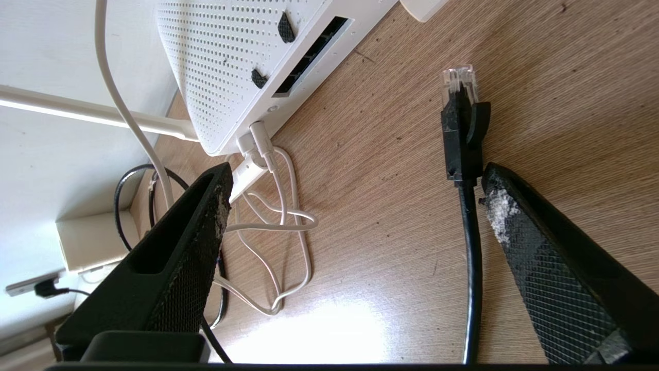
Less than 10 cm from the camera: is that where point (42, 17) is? No.
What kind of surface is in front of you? A brown wood-grain tabletop
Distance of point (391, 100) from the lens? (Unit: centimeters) Looks like 15.1 cm.
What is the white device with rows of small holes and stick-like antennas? It is a Wi-Fi router.
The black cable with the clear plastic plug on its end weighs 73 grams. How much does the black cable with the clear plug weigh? 73 grams
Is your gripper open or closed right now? Open
